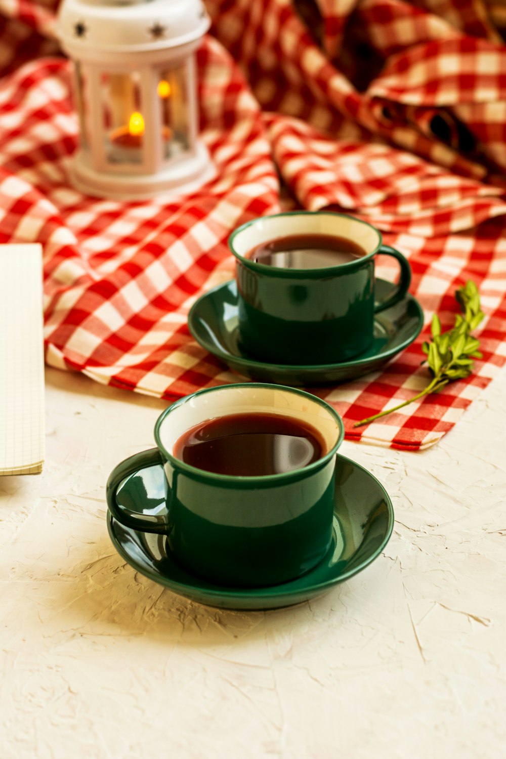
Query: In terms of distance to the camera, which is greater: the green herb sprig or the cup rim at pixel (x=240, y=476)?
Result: the green herb sprig
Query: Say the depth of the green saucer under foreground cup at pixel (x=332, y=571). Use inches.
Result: 26.1 inches
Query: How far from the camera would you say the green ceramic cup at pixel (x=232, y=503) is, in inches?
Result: 25.1 inches
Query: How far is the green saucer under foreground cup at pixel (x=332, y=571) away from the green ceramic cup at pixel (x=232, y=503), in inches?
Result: 2.5 inches
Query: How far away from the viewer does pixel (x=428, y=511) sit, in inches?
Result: 29.4 inches
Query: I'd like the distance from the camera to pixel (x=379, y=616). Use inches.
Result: 26.5 inches
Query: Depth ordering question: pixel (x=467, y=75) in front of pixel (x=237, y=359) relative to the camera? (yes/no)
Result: no
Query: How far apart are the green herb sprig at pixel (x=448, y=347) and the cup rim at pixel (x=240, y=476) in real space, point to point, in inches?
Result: 10.4 inches
